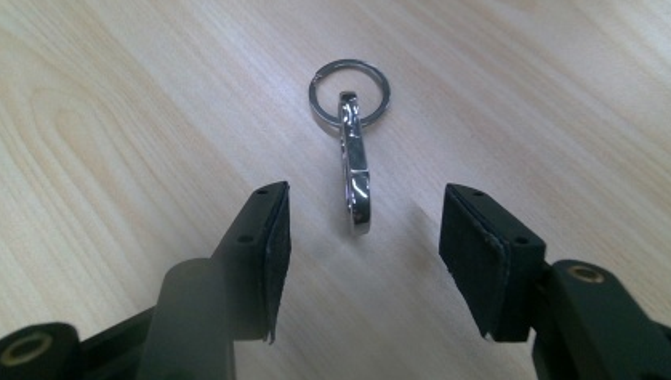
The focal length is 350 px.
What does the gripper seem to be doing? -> It seems to be lining up its open fingers to pick up the small item in front of it.
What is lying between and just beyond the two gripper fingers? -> It is a shiny metal keychain clip with a ring attached.
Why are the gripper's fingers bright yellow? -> The gripper's fingers are not yellow; they are black.
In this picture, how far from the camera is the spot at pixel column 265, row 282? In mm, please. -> roughly 69 millimeters
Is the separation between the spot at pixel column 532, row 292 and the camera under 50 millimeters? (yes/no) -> no
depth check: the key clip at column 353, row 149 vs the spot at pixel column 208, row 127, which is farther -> the spot at pixel column 208, row 127
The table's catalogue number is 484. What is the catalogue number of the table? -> It is 484.
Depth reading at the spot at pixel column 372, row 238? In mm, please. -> roughly 121 millimeters
